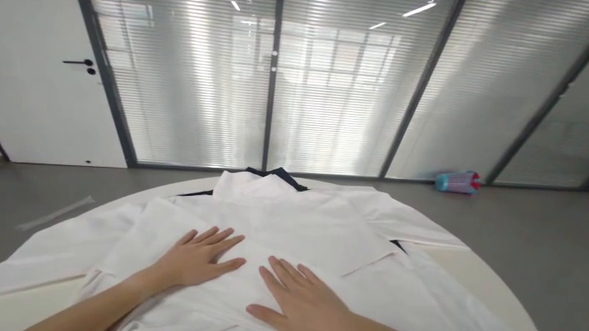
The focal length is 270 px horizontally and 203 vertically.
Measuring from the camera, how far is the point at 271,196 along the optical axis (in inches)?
24.71

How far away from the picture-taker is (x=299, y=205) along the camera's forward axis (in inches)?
23.79

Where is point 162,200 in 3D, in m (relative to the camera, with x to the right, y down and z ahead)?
(-0.286, 0.102, 0.571)

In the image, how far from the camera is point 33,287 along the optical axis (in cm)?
33.6

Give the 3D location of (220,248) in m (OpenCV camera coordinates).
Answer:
(-0.127, 0.189, 0.440)

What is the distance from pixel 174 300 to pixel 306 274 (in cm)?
19.1

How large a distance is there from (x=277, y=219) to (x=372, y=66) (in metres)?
6.549

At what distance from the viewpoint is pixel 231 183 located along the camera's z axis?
631mm

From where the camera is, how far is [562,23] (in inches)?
86.98

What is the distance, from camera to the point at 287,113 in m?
4.685

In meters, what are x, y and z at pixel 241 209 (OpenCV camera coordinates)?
(-0.115, 0.128, 0.570)

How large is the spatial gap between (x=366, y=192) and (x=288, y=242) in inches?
12.03

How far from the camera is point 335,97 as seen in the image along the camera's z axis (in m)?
6.381

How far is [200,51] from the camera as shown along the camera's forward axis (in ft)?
11.283

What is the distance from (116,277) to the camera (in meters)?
0.368
